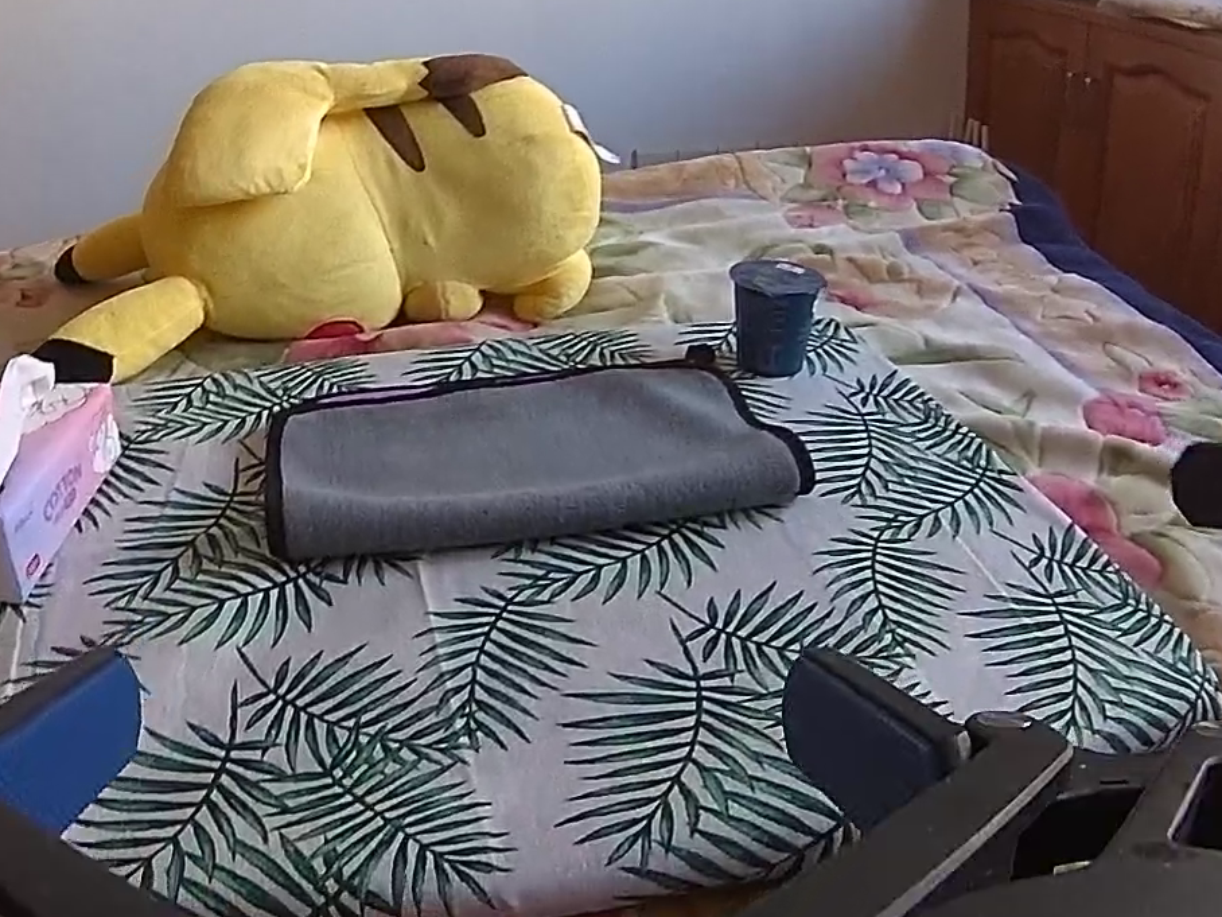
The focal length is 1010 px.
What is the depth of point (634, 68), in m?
1.748
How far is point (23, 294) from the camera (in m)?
0.909
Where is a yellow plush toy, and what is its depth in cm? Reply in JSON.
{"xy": [353, 212], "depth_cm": 76.7}
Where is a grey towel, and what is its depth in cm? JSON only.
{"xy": [526, 461], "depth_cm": 55.3}
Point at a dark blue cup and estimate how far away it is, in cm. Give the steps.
Position in the image: (774, 317)
Edges: (776, 260), (776, 377)
Apparent span = 377 − 260 = 117 px
Physical span ≈ 8.0 cm
Depth = focal length × physical span / apparent span = 1010 × 8.0 / 117 = 69.1 cm
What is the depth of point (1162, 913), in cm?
5.5
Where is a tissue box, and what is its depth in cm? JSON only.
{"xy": [14, 500], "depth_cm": 45.5}
